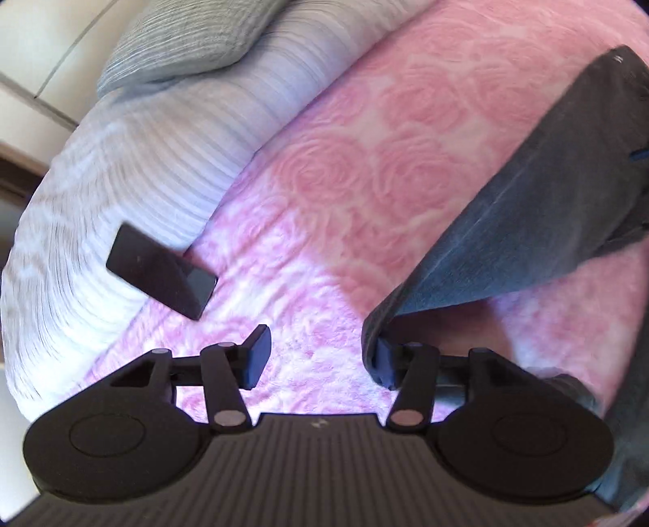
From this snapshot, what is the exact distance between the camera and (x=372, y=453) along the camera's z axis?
0.164 ft

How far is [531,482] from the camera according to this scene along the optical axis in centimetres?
3.5

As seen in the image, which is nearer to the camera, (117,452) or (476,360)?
(117,452)

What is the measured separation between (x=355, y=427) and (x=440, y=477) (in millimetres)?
23

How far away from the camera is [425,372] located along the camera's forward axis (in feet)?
0.287

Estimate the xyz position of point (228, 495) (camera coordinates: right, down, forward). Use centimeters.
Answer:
(-1.6, 3.9, 3.9)

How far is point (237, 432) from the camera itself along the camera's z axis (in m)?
0.057

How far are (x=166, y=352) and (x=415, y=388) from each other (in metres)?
0.084

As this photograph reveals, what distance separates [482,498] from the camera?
35 millimetres

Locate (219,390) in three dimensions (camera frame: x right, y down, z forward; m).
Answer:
(-0.029, 0.034, 0.076)

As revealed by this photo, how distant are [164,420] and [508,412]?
0.078 m

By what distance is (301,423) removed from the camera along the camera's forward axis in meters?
0.062

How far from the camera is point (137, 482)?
0.036 meters

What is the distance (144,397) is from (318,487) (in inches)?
1.90

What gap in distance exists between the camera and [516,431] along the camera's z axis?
1.88 inches

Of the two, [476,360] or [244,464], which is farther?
[476,360]

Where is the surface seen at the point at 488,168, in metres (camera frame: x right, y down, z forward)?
(0.196, -0.117, 0.303)

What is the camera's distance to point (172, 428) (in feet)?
0.172

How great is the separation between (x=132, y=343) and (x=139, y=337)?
0.079 feet

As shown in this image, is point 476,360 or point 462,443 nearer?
point 462,443
